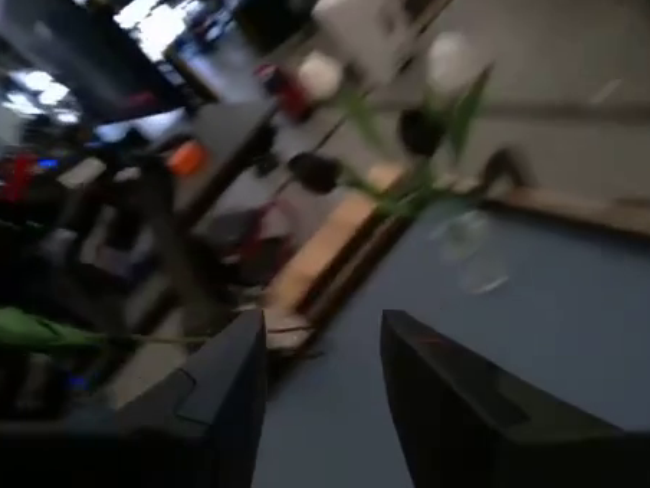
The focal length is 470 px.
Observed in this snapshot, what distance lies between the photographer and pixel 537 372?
0.489 meters

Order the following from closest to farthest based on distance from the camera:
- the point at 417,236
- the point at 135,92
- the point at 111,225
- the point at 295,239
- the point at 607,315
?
the point at 111,225 → the point at 607,315 → the point at 417,236 → the point at 135,92 → the point at 295,239

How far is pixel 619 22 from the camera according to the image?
210.1 centimetres

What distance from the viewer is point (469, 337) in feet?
1.826

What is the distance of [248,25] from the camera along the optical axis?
13.937ft

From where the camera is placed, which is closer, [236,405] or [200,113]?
[236,405]

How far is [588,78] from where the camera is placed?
1993mm

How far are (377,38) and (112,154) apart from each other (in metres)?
2.506

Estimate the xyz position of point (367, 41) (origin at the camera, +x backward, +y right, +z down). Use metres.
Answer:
(-2.776, 0.242, -1.188)

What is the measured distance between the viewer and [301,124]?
335.8cm

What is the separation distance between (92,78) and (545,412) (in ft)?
3.712

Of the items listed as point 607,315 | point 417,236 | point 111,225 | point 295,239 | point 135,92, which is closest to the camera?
point 111,225

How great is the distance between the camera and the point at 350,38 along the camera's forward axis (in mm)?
2774

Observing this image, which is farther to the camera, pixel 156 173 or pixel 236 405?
pixel 156 173

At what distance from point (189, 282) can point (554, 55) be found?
219.7cm

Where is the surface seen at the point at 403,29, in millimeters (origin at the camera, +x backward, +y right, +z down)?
(-2871, 464, -1290)

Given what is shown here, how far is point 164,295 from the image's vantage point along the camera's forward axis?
3.074 ft

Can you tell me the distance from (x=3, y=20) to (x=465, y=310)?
44.53 inches

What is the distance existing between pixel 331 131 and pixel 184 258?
2.497 m

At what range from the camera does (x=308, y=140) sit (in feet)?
10.221

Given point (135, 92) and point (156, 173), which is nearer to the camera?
point (156, 173)

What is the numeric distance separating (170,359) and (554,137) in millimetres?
1680

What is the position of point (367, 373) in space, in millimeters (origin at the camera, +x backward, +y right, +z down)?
(-602, 53, 165)
